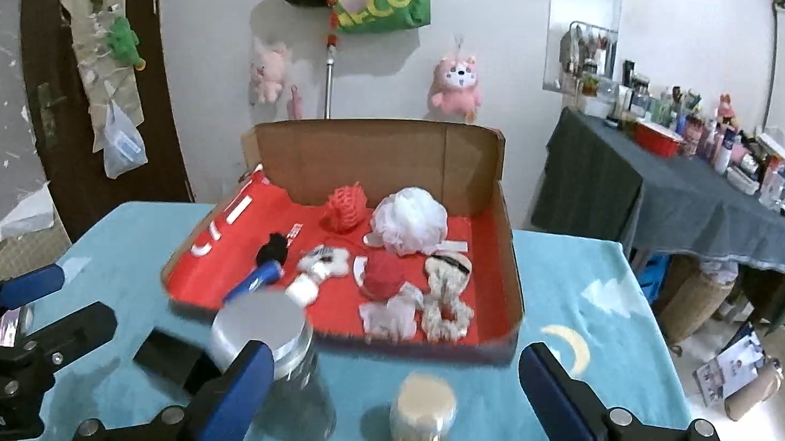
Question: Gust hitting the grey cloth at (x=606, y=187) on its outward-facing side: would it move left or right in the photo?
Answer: Left.

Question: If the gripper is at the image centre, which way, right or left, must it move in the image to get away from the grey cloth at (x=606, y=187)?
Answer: Left.

